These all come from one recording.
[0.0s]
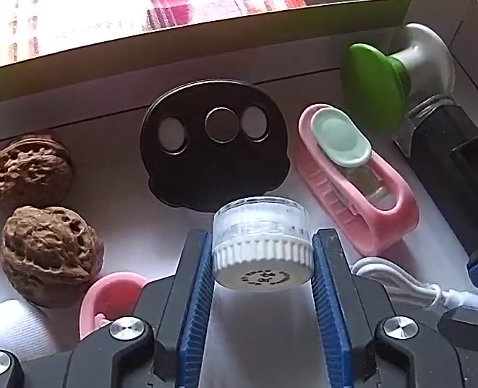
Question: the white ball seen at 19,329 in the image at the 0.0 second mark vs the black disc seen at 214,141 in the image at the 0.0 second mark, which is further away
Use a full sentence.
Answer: Comparing how far the white ball seen at 19,329 in the image at the 0.0 second mark and the black disc seen at 214,141 in the image at the 0.0 second mark are from the camera, the farther is the black disc.

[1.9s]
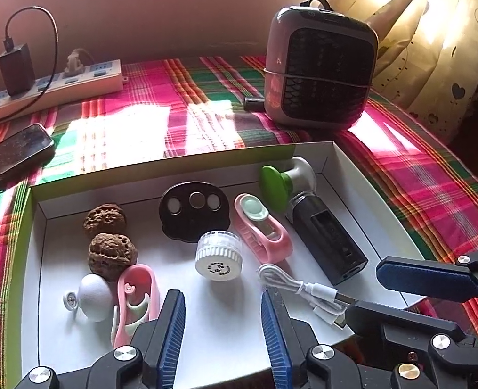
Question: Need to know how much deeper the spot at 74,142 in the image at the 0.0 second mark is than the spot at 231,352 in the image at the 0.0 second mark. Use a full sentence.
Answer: The difference in camera distance, the spot at 74,142 in the image at the 0.0 second mark minus the spot at 231,352 in the image at the 0.0 second mark, is 0.028 m.

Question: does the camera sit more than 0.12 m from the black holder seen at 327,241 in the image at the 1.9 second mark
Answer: Yes

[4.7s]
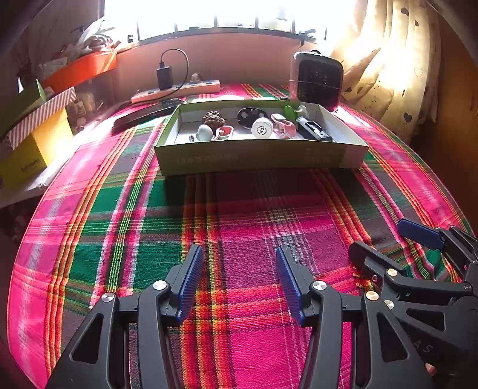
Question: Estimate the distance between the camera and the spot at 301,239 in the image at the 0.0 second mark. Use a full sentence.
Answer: The depth of the spot at 301,239 in the image at the 0.0 second mark is 0.111 m.

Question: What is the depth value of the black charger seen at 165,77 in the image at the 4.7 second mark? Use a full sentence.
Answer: Looking through the camera, the black charger seen at 165,77 in the image at the 4.7 second mark is about 0.386 m away.

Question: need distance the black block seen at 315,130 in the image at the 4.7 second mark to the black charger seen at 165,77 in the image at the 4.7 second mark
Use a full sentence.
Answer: From the black block seen at 315,130 in the image at the 4.7 second mark to the black charger seen at 165,77 in the image at the 4.7 second mark it is 0.424 m.

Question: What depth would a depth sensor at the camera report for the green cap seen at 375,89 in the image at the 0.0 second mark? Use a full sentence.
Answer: The green cap seen at 375,89 in the image at the 0.0 second mark sits 0.145 m from the camera.

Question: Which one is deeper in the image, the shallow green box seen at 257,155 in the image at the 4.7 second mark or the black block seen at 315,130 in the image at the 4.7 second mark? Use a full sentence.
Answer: Measured from the camera, the farther of the black block seen at 315,130 in the image at the 4.7 second mark and the shallow green box seen at 257,155 in the image at the 4.7 second mark is the black block.

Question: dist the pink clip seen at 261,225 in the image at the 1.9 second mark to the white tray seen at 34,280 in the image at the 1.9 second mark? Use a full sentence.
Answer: The distance separating the pink clip seen at 261,225 in the image at the 1.9 second mark and the white tray seen at 34,280 in the image at the 1.9 second mark is roughly 0.150 m.

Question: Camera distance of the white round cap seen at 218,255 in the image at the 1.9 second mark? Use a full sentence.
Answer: From the lens, the white round cap seen at 218,255 in the image at the 1.9 second mark is about 0.151 m away.

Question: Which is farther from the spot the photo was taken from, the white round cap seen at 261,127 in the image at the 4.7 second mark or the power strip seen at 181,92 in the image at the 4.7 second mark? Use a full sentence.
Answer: Of the white round cap seen at 261,127 in the image at the 4.7 second mark and the power strip seen at 181,92 in the image at the 4.7 second mark, the one with the larger depth is the power strip.

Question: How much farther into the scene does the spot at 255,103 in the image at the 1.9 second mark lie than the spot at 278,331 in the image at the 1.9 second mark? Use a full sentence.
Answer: The distance from the camera to the spot at 255,103 in the image at the 1.9 second mark exceeds that to the spot at 278,331 in the image at the 1.9 second mark by 0.246 m.

